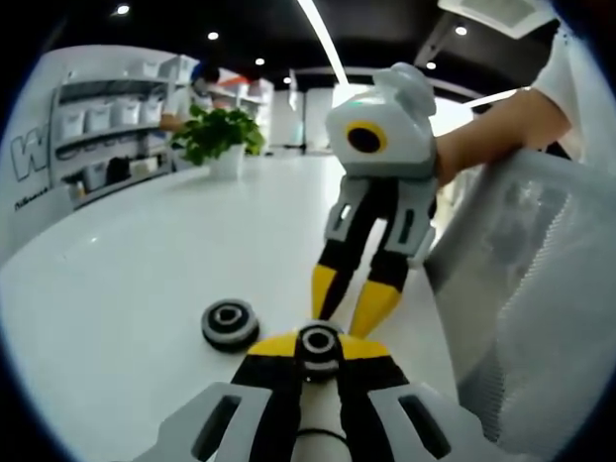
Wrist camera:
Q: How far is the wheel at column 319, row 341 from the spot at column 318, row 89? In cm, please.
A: Roughly 579.4 cm.
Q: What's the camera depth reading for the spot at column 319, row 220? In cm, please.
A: Roughly 35.8 cm.
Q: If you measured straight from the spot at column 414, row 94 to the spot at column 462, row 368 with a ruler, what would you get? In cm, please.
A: Roughly 20.2 cm.
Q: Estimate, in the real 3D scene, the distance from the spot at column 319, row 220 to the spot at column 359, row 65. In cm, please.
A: Roughly 473.4 cm.
